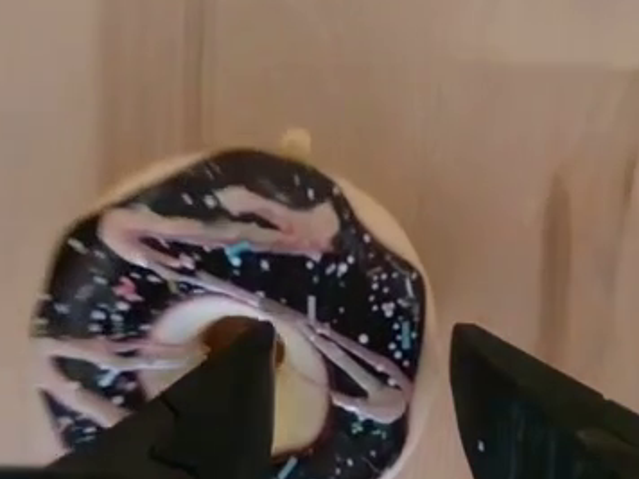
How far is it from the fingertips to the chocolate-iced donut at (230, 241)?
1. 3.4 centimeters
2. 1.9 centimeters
1.
